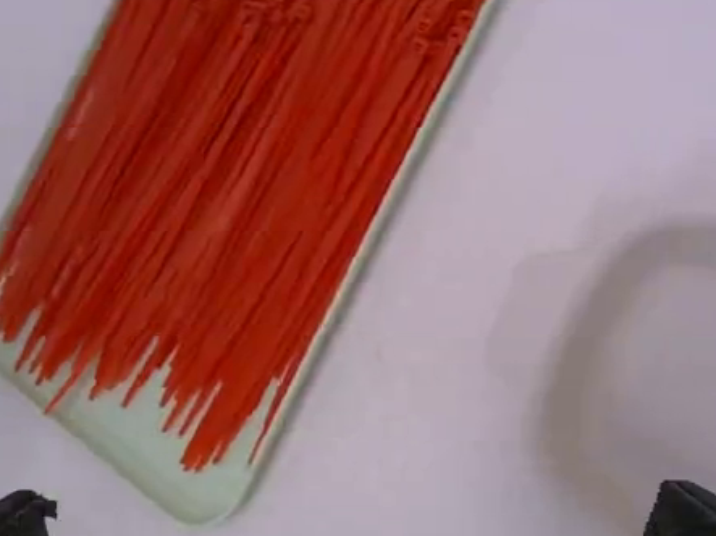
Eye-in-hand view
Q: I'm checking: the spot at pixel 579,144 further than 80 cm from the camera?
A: no
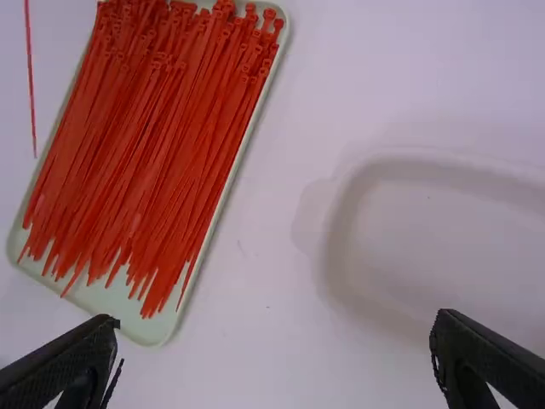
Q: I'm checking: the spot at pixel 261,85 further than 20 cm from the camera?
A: yes
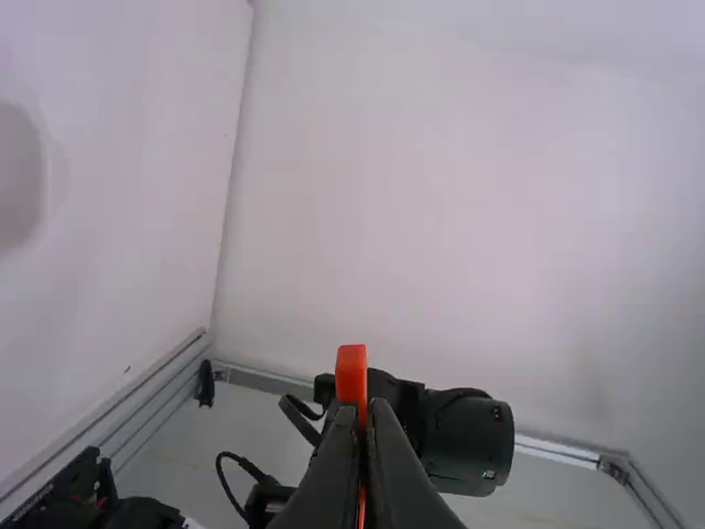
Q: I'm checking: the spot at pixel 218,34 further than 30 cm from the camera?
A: yes
